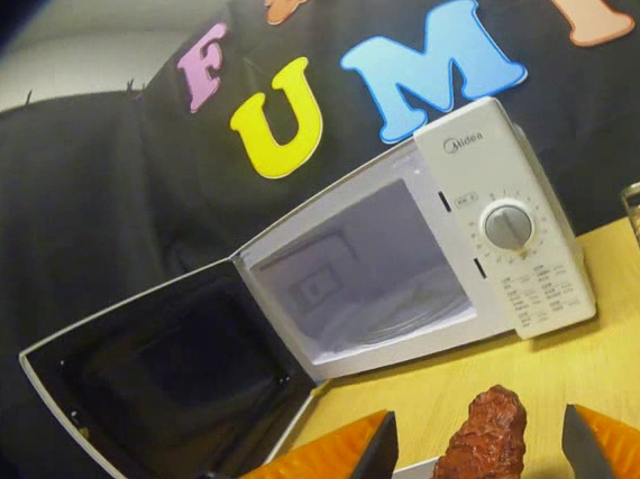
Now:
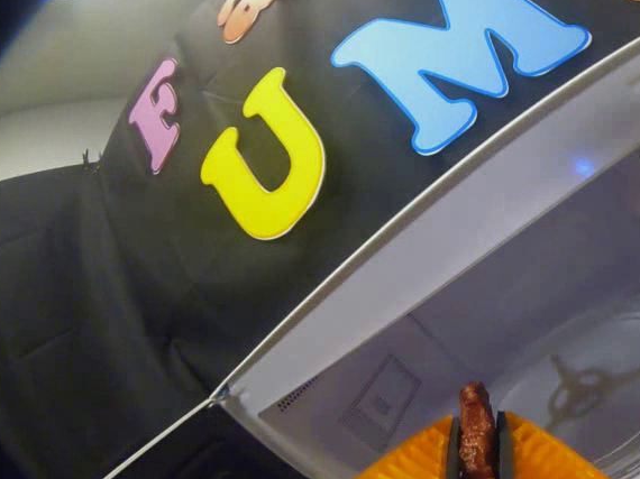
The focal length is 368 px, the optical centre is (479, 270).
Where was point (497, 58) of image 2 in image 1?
[452, 82]
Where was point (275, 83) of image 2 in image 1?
[299, 69]
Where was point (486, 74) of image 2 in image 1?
[441, 93]
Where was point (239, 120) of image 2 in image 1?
[267, 89]
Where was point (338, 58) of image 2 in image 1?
[345, 62]
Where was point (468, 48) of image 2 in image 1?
[434, 71]
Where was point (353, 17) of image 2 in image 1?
[364, 27]
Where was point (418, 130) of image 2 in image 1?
[385, 125]
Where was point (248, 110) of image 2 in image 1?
[275, 84]
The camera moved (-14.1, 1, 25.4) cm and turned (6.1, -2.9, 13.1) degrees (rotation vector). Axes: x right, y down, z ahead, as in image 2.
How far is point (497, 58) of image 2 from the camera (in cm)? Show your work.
Same point in image 1: (452, 82)
Lens distortion: too large to triangulate
Depth ≈ 45.6 cm
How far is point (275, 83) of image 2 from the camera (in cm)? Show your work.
Same point in image 1: (299, 69)
Lens distortion: too large to triangulate
Depth ≈ 52.6 cm
